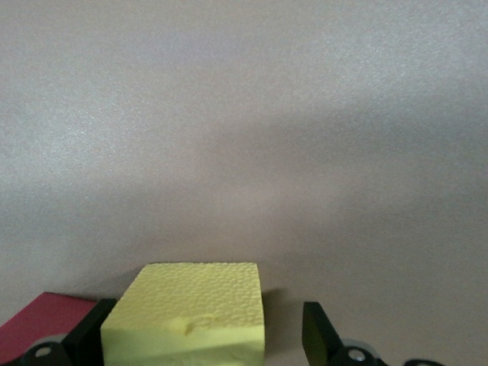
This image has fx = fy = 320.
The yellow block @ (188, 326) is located 0.05 meters from the end effector's fingertips.
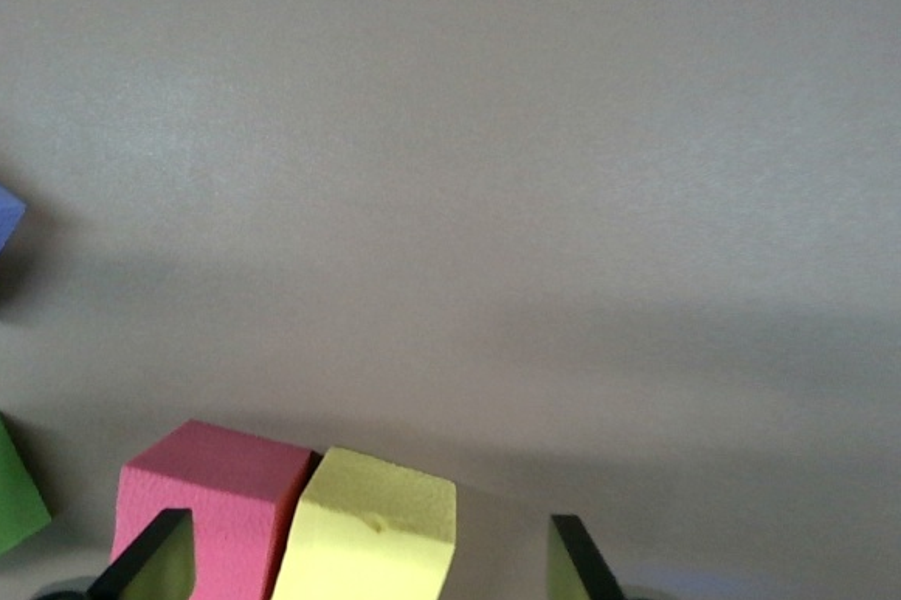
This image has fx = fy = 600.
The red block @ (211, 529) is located 0.09 meters from the end effector's fingertips.
